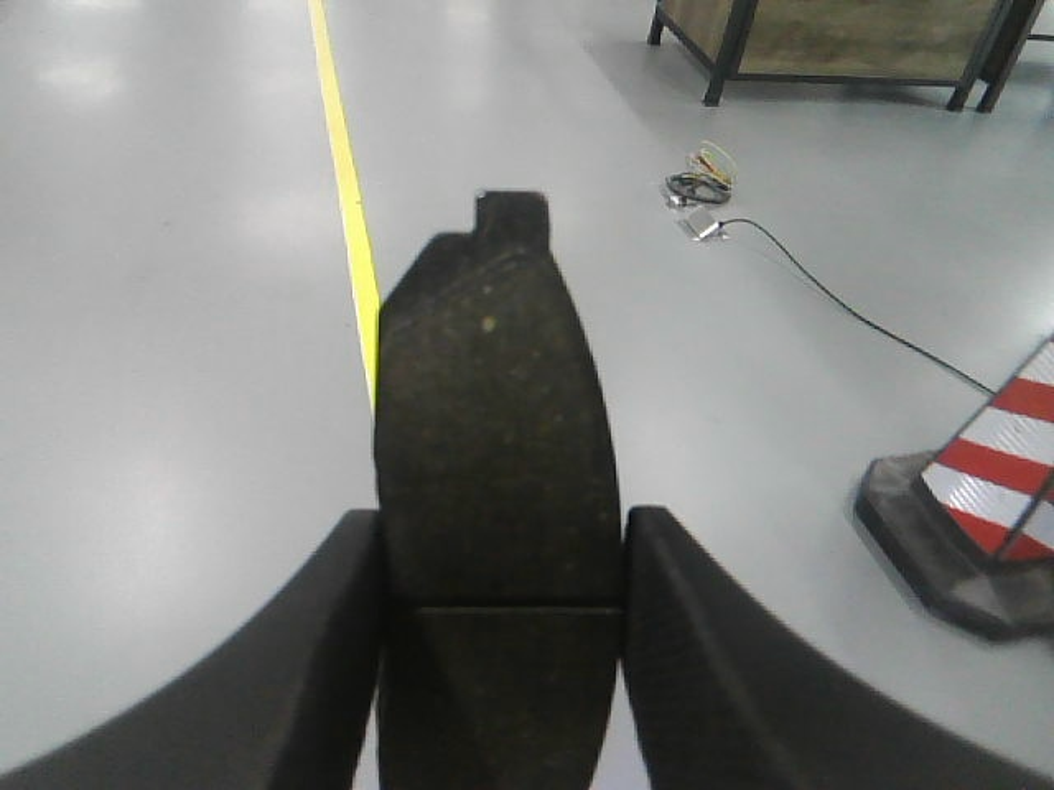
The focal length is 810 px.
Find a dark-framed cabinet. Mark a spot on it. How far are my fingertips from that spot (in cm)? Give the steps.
Where the fingertips would meet: pixel (507, 561), depth ≈ 12.0 cm
Dark-framed cabinet: pixel (822, 35), depth ≈ 297.1 cm
Forward = object depth - fingertip depth = 297.1 - 12.0 = 285.1 cm
Right of the fingertips ≈ 115.4 cm
Down from the fingertips ≈ -121.1 cm
Distance = √(forward² + right² + down²) = √(285.1² + 115.4² + (-121.1)²) = 330.6 cm
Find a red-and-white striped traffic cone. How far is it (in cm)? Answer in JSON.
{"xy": [988, 496], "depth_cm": 134.9}
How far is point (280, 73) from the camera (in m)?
2.804
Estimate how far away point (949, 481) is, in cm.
142.1
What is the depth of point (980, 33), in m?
3.101
